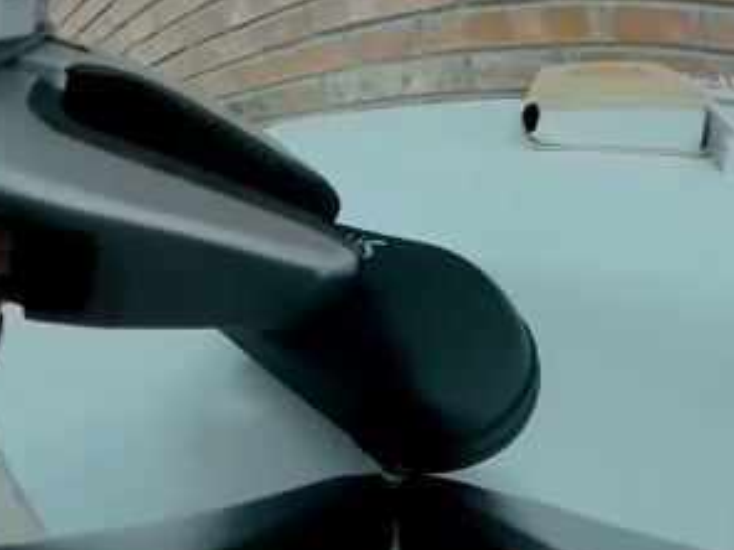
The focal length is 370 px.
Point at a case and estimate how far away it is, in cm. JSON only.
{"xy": [425, 350], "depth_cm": 9.4}
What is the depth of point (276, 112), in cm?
63.5
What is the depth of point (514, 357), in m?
0.098
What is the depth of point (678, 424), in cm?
11.0
